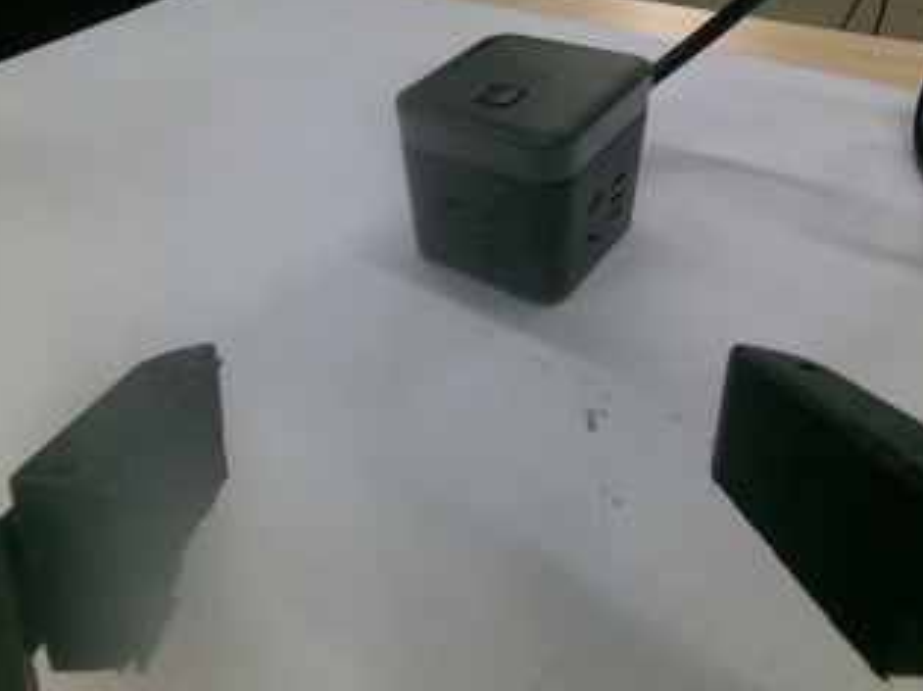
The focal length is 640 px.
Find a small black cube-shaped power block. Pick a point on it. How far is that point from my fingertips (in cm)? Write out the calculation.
Where the fingertips would meet: pixel (461, 374), depth ~ 11.2 cm
Small black cube-shaped power block: pixel (521, 122), depth ~ 16.8 cm
Forward = object depth - fingertip depth = 16.8 - 11.2 = 5.6 cm
Right of the fingertips ~ 2.0 cm
Down from the fingertips ~ -6.3 cm
Distance = sqrt(forward**2 + right**2 + down**2) = sqrt(5.6**2 + 2.0**2 + (-6.3)**2) = 8.7 cm
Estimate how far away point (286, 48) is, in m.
0.38
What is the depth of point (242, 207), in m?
0.26
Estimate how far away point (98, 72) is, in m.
0.39
